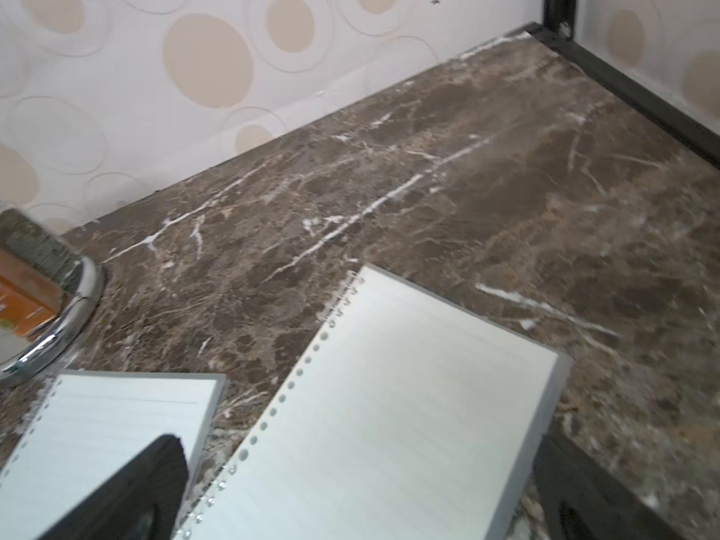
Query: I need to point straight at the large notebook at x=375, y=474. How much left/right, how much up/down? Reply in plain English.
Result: 0.8 cm to the right and 11.0 cm down in the gripper's frame.
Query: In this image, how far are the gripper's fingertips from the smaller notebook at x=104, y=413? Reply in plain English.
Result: I estimate 29.8 cm.
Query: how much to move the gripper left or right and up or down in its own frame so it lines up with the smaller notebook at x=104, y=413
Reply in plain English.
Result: The alignment correction needed for the smaller notebook at x=104, y=413 in the gripper's own frame is 20.9 cm to the left and 15.8 cm down.
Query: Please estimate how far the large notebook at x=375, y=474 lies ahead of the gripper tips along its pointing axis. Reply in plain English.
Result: 6.6 cm in the pointing direction.
